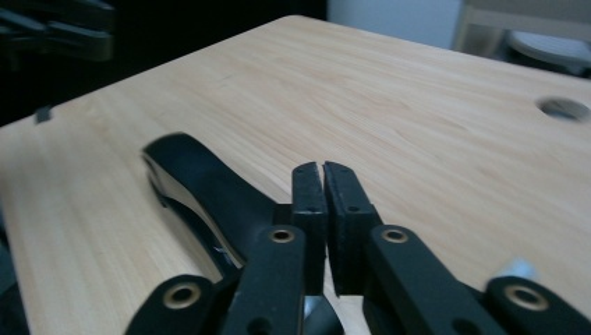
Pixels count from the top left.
The nearer to the camera, of the surface at 449,38 and the surface at 36,228, is the surface at 36,228.
Along the camera's viewing axis, the surface at 388,18 is 59 inches out.
From the viewpoint of this photo, the surface at 485,170 is 11 inches away.
